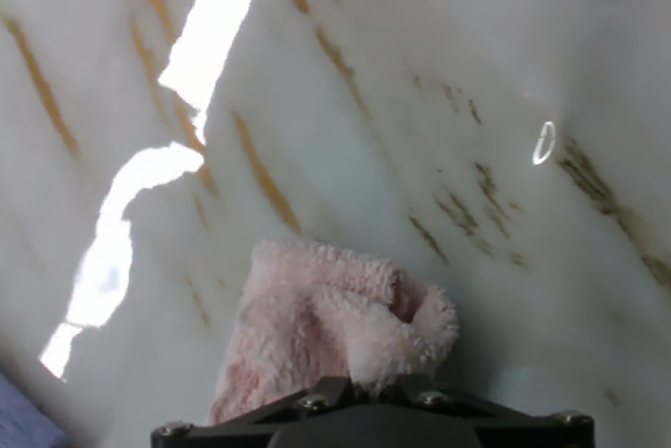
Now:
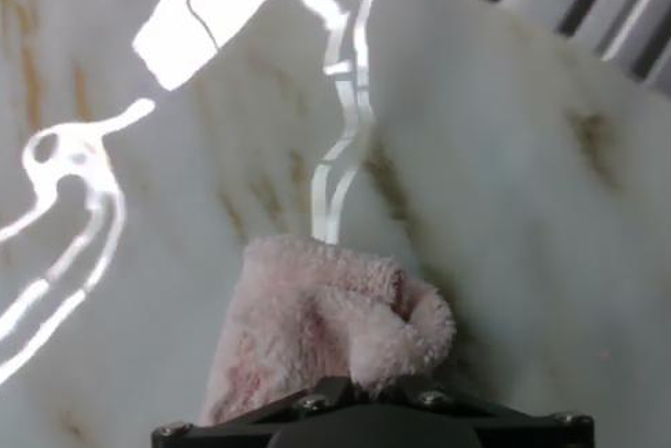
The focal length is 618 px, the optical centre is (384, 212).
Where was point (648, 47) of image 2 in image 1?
out of view
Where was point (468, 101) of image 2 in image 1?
[656, 78]
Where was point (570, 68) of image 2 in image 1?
out of view
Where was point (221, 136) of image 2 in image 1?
[400, 161]
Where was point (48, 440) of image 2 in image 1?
out of view
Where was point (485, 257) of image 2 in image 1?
out of view
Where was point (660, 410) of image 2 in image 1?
out of view
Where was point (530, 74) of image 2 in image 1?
out of view
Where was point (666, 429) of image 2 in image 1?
out of view
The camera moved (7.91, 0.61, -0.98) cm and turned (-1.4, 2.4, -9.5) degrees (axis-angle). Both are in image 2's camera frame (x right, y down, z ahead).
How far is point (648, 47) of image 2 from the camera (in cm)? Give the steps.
In image 1: out of view, so can't triangulate
Depth ~ 28.8 cm
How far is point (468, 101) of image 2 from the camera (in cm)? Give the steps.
In image 1: (656, 78)
Lens distortion: small
Without the rotation = (656, 78) rotated by (1.4, -2.4, 9.5) degrees = (646, 109)
Shift in x = 646 - 468 = 178 px
Pixels from centre = 646 - 384 = 262 px
Depth = (focal length * move right - pixels from centre * move ahead) / shift = (618 * 7.91 - 262 * (-0.98)) / 178 = (4888.38 - (-256.76)) / 178 = 5145.14 / 178 = 28.9 cm
